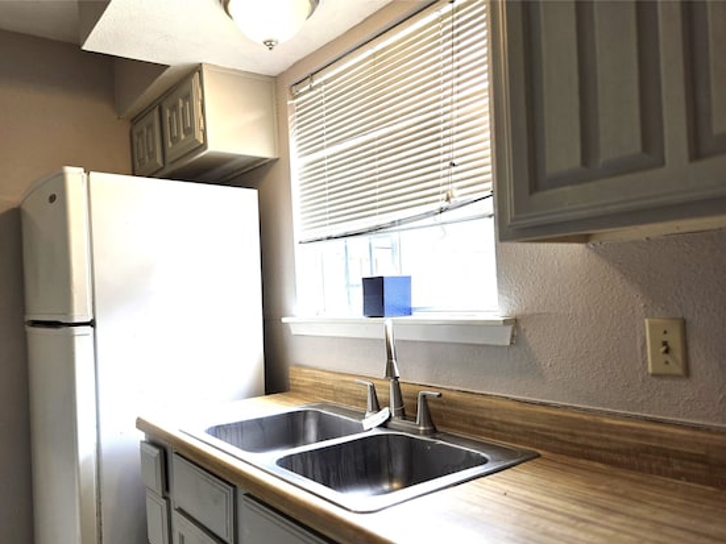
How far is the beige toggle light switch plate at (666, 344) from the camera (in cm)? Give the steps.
Edge pixels: (664, 317), (667, 377)
True span: about 11.7 cm
Span in the image = sqrt((667 - 664)^2 + (377 - 317)^2) = 60 px
Focal length: about 550 px
Depth = focal length * true span / span in the image = 550 * 11.7 / 60 = 107.2 cm
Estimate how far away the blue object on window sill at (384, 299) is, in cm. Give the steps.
Edge pixels: (362, 296), (411, 296)
True span: about 15.3 cm
Span in the image = 411 - 362 = 49 px
Depth = focal length * true span / span in the image = 550 * 15.3 / 49 = 171.7 cm
